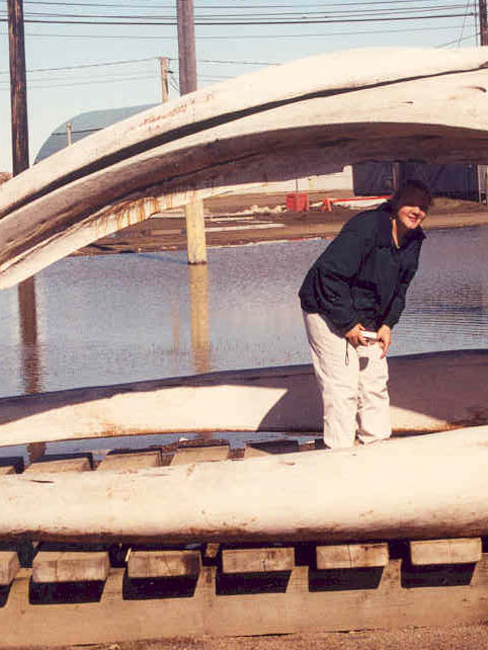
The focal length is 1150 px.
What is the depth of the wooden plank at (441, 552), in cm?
407.0
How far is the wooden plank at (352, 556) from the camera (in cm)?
405.9
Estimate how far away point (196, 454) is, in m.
5.344
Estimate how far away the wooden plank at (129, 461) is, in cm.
531.4
